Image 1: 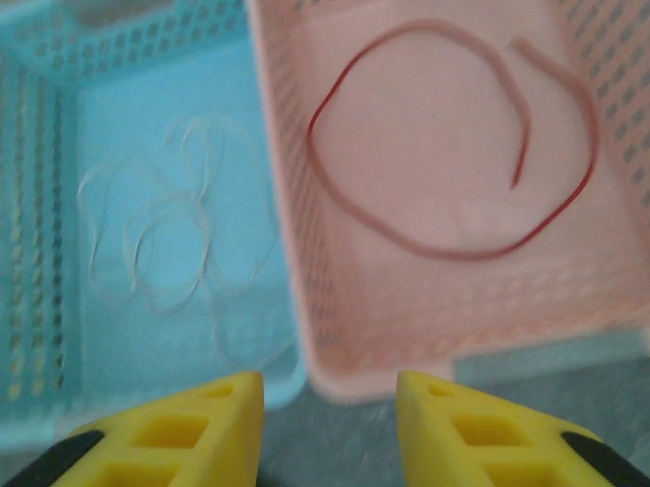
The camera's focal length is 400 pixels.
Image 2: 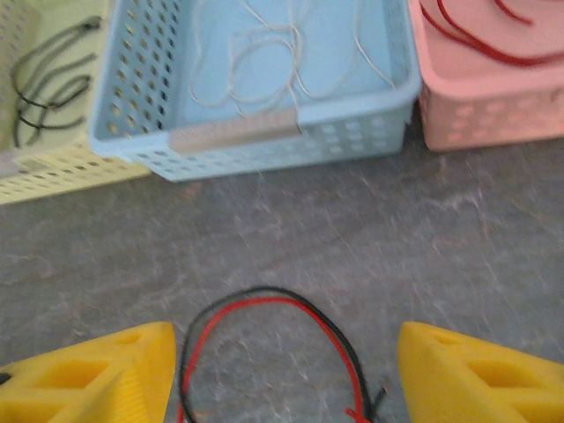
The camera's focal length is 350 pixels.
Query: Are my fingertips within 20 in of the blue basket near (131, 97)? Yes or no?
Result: yes
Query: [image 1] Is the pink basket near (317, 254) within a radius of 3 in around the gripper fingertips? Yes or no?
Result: no
